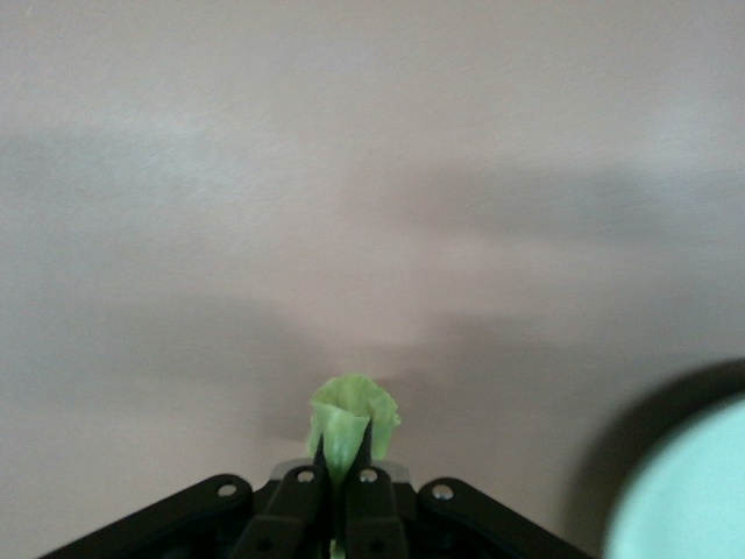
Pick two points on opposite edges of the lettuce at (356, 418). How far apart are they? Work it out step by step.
Actual size ≈ 2.9 cm
Edge pixels: (322, 449), (386, 391)
Size in pixels = √((386 - 322)² + (449 - 391)²) = 86 px
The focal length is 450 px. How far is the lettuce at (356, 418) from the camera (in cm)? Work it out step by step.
Depth = focal length · actual size / size in pixels = 450 · 2.9 / 86 = 15.2 cm
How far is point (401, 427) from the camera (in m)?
0.238
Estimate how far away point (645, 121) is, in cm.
19.8
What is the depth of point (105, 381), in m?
0.242
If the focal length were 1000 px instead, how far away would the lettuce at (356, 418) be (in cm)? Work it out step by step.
Depth = focal length · actual size / size in pixels = 1000 · 2.9 / 86 = 33.7 cm
